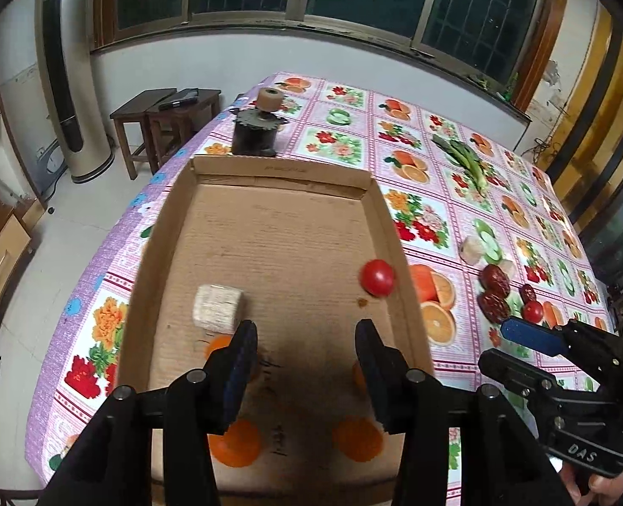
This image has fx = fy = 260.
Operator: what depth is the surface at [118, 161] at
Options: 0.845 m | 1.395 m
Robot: 1.395 m
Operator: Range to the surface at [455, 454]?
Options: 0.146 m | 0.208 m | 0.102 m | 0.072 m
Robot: 0.146 m
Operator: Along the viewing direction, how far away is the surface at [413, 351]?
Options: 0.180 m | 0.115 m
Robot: 0.180 m
